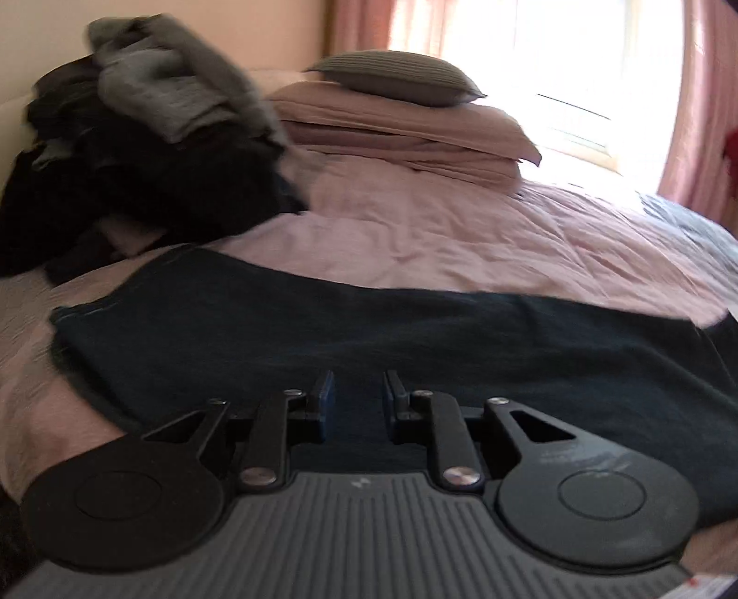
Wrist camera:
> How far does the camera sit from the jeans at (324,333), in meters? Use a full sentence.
The jeans at (324,333) appears at a camera distance of 0.232 meters.
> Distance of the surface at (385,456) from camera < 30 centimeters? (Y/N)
Y
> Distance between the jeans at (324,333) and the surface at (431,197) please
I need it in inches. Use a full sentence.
Going straight from the jeans at (324,333) to the surface at (431,197) covers 16.1 inches.
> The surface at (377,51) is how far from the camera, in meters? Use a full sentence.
The estimated depth of the surface at (377,51) from the camera is 0.710 meters.
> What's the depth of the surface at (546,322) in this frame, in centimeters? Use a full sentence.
The surface at (546,322) lies at roughly 24.8 centimeters from the camera.
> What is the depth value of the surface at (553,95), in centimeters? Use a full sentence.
Measured from the camera, the surface at (553,95) is 198.2 centimeters away.
